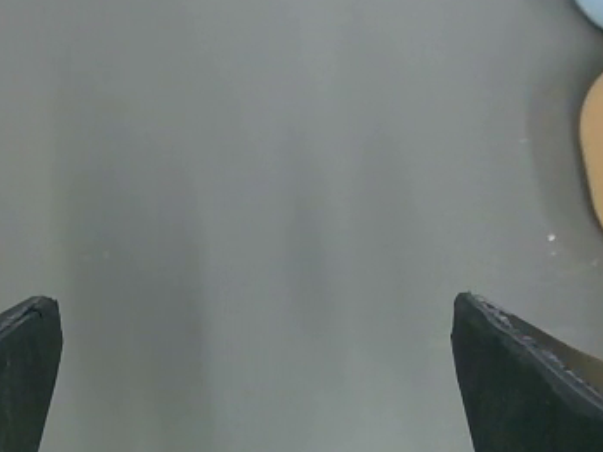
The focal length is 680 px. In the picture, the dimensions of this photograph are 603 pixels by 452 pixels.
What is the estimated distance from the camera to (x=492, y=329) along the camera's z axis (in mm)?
127

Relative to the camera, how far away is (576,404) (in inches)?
3.69

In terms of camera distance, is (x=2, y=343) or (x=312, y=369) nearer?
(x=2, y=343)

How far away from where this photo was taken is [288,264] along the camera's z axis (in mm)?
300

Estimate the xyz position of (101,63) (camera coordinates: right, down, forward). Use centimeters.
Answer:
(-9.4, -7.6, 31.0)

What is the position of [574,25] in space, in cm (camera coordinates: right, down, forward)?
(12.6, -9.4, 32.3)

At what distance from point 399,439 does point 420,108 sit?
5.78 inches

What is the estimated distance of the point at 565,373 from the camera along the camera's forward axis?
0.331 ft

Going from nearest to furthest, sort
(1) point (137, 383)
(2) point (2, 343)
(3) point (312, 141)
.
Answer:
(2) point (2, 343), (1) point (137, 383), (3) point (312, 141)

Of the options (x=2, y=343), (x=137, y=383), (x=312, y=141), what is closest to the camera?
(x=2, y=343)

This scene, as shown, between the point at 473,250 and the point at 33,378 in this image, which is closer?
the point at 33,378

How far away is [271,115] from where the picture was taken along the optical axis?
31.0cm

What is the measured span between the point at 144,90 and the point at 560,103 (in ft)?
0.626

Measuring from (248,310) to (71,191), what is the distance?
0.318ft

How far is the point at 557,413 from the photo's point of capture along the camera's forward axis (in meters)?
0.100

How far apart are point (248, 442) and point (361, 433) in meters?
0.048

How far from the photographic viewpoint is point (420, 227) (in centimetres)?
30.6

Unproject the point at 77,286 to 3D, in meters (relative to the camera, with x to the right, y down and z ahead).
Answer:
(-0.100, 0.027, 0.294)

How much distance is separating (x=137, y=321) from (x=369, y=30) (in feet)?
0.560

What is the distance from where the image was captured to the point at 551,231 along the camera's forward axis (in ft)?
1.011

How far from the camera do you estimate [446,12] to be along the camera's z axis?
0.322 meters

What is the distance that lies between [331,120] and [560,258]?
118mm
